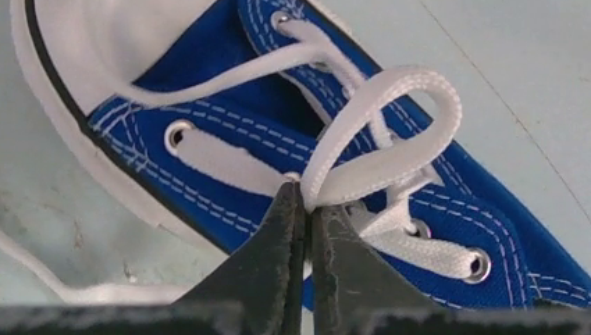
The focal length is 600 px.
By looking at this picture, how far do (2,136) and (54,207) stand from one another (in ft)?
0.09

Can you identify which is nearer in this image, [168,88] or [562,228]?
[168,88]

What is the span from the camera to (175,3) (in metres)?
0.17

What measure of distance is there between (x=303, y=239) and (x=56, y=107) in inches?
3.95

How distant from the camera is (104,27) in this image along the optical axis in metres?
0.17

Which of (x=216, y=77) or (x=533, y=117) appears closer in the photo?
(x=216, y=77)

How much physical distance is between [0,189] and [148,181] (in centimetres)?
5.7

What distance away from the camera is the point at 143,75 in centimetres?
16.5

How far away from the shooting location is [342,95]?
165 mm

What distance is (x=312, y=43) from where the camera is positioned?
170mm

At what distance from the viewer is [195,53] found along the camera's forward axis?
16.8 cm

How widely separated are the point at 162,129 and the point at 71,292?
0.07m

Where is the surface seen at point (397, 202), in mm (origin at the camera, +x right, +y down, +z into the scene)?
(26, 9, 152)

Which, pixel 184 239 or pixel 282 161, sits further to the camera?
pixel 184 239

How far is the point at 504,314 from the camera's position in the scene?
0.04 m

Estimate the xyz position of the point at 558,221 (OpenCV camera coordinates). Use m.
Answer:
(0.104, 0.021, 0.233)

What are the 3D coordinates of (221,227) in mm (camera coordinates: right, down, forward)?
(-19, 16, 163)

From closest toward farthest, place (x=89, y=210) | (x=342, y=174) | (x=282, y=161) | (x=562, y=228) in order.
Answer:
1. (x=342, y=174)
2. (x=282, y=161)
3. (x=89, y=210)
4. (x=562, y=228)

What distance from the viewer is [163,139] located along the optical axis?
6.44 inches

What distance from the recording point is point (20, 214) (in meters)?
0.19

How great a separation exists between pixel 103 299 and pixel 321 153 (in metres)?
0.11

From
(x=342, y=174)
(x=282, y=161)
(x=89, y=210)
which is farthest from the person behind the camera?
(x=89, y=210)

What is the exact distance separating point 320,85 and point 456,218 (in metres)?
0.05
